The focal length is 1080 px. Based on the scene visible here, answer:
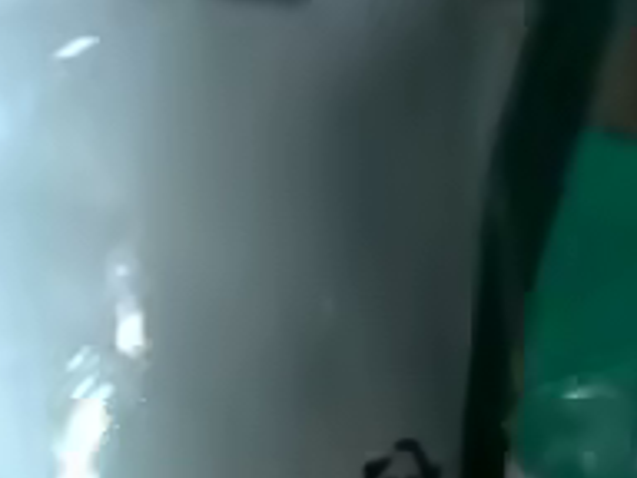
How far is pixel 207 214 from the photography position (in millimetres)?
82

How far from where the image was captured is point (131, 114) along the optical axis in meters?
0.081

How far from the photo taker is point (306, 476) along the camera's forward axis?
85 millimetres

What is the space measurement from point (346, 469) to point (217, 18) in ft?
0.115

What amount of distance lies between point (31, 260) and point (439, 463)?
1.35 inches

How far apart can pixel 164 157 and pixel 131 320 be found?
0.040ft

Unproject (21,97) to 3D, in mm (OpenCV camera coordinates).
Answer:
(-20, -10, 83)

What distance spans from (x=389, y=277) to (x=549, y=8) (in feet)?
0.082

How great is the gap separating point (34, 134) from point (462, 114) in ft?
0.102

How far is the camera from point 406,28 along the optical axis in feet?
0.270

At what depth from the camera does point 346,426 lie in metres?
0.085

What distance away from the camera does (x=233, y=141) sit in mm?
81

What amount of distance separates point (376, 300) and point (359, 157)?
0.011 m

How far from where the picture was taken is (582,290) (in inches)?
3.50

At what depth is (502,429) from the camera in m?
0.089

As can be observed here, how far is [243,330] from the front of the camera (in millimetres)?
83

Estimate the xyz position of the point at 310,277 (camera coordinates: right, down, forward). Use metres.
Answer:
(0.000, 0.003, 0.083)

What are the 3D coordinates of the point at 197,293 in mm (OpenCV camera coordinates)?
(-8, 4, 83)
